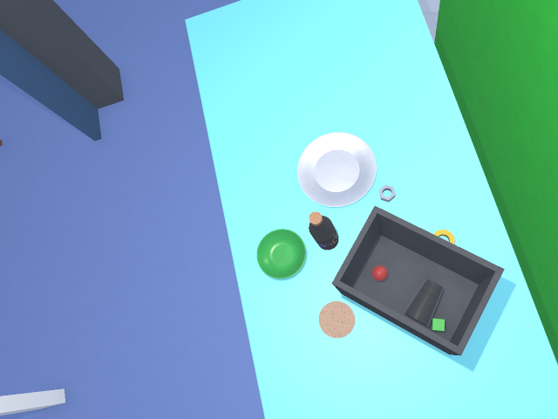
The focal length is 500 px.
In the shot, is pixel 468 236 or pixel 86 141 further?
pixel 86 141

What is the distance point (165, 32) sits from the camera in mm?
2748

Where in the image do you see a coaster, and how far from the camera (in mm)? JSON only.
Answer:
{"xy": [336, 319], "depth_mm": 1285}

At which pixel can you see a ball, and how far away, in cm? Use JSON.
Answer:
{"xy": [379, 273], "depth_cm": 125.5}

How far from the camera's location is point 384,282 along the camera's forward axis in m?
1.285

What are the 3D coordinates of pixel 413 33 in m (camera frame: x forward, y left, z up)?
(1.460, -0.396, 0.516)

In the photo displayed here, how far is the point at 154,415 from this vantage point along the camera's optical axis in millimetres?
2199

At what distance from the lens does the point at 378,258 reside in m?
1.304

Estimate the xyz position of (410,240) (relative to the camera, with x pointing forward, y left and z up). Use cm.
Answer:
(119.3, -31.5, -7.4)

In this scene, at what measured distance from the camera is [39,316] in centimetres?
244.9

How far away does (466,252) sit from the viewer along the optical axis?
3.455ft

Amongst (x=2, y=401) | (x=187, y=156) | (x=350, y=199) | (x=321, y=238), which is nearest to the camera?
(x=321, y=238)

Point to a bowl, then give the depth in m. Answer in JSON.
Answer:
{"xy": [281, 253], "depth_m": 1.364}

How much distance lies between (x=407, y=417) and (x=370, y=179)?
60.5 centimetres

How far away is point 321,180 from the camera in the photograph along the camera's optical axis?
4.579 ft

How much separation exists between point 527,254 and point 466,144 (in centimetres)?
60.0

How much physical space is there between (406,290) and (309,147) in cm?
47.2

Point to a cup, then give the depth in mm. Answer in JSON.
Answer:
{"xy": [425, 303], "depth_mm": 1192}

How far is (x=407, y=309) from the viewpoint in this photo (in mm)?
1211

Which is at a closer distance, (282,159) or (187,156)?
(282,159)

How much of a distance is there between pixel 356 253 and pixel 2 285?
2.139 metres
